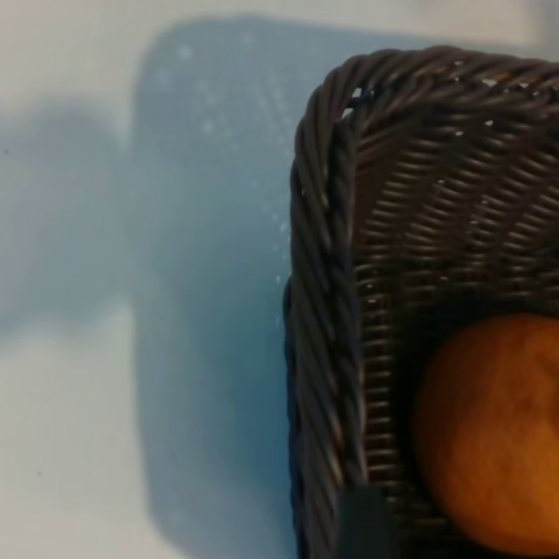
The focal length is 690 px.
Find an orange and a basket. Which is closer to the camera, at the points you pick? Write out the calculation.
Orange: pixel (545, 420), depth ≈ 22.3 cm
Basket: pixel (470, 186), depth ≈ 24.6 cm
Depths: 22.3 < 24.6
Closer: orange
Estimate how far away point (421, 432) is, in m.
0.253
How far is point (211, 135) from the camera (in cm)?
28.0
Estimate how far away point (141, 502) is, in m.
0.247
